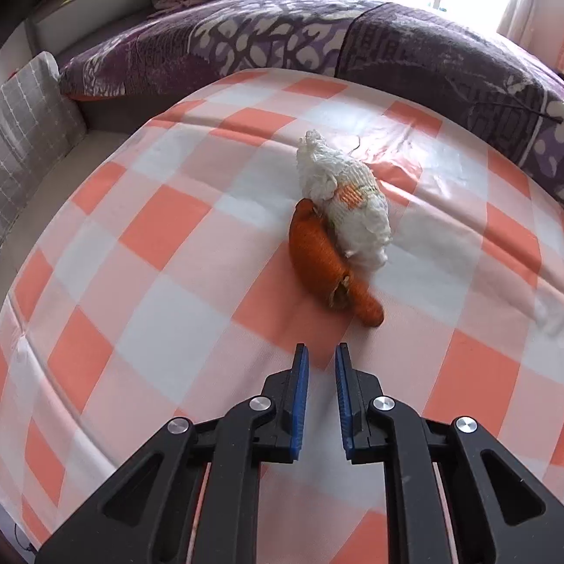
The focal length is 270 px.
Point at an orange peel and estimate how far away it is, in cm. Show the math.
Location: (327, 265)
Edge pixels: (291, 219), (357, 320)
Span in pixels = √((357 - 291)² + (320 - 219)²) = 121 px
Real span ≈ 6.3 cm
Distance from the camera = focal length × real span / span in pixels = 270 × 6.3 / 121 = 14.1 cm
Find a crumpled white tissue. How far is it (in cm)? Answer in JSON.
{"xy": [348, 200], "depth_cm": 12.7}
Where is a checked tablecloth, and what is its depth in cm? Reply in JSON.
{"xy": [162, 243], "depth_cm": 14.8}
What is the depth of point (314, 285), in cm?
13.5
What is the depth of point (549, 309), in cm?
13.9
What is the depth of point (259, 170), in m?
0.168
